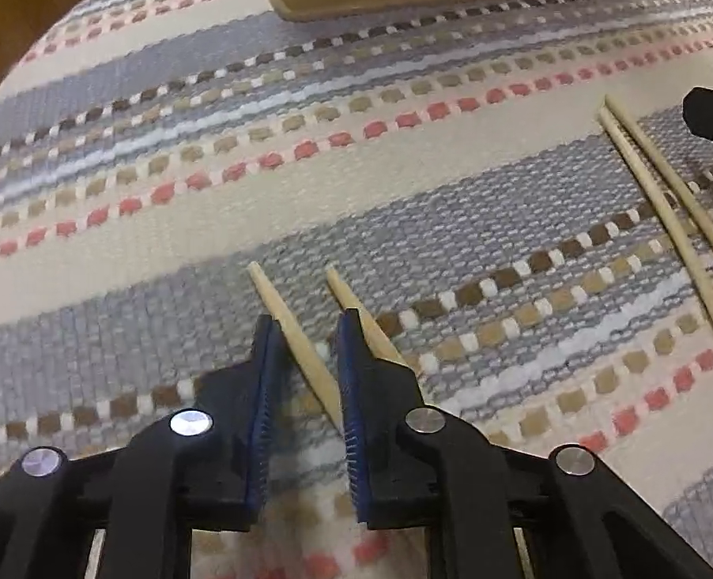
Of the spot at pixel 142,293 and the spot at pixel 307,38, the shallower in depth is the spot at pixel 142,293.
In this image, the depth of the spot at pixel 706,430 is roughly 4.7 inches.
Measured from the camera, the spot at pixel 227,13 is 8.1 inches away.
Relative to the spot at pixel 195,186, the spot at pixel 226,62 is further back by 1.2 inches.
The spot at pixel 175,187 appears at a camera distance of 6.2 inches.
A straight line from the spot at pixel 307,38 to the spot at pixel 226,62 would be 1.5 inches long.
